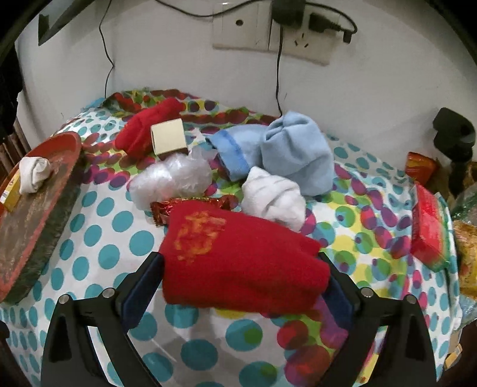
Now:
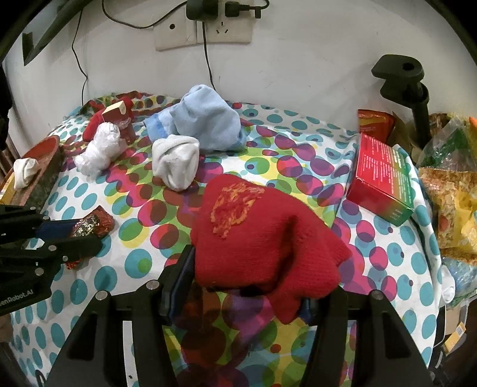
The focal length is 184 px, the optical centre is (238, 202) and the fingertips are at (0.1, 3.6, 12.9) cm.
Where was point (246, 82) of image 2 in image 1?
[314, 106]
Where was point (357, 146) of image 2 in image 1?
[413, 195]
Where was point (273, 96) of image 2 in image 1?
[339, 126]
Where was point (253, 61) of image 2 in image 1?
[327, 86]
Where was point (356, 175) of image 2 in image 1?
[419, 233]
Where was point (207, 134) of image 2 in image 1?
[303, 177]
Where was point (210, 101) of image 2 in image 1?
[317, 142]
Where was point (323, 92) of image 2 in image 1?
[386, 131]
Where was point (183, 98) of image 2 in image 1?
[282, 128]
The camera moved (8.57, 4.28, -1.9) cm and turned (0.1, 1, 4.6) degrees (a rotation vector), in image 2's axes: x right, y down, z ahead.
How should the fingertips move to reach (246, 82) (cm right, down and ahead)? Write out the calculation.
Same point in image 1: (314, 106)
Lens distortion: too large to triangulate
Depth ≈ 25.0 cm
Right of the camera ≈ 1.3 cm
Down from the camera ≈ -19.3 cm
Offset = (right, down, depth) - fingertips = (1.3, -19.3, 25.0) - (0.1, 3.6, 12.9) = (1.2, -22.9, 12.1) cm
Between the fingers? no
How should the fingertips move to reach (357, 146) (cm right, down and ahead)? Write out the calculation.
Same point in image 1: (413, 195)
Lens distortion: too large to triangulate
Depth ≈ 18.5 cm
Right of the camera ≈ 14.8 cm
Down from the camera ≈ -7.0 cm
Offset = (right, down, depth) - fingertips = (14.8, -7.0, 18.5) - (0.1, 3.6, 12.9) = (14.7, -10.6, 5.6) cm
Between the fingers? no
